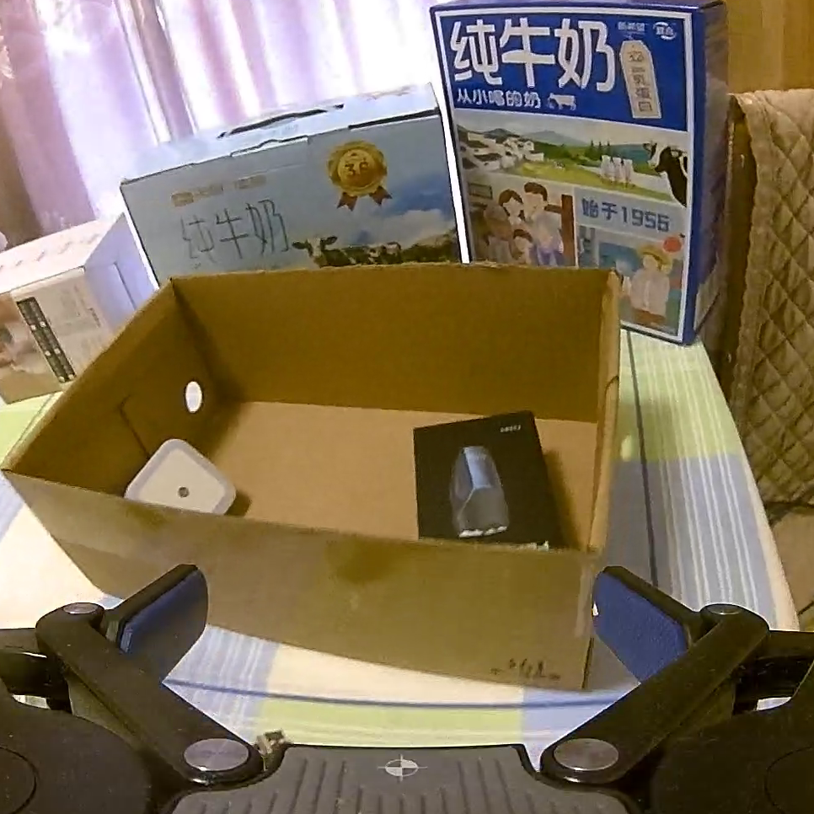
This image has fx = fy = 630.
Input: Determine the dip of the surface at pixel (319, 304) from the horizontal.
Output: roughly 89°
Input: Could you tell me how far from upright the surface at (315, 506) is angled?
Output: roughly 89°
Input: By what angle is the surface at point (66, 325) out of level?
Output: roughly 89°
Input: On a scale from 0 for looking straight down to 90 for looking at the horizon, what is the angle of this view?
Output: roughly 49°
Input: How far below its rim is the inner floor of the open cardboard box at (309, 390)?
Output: roughly 13 cm
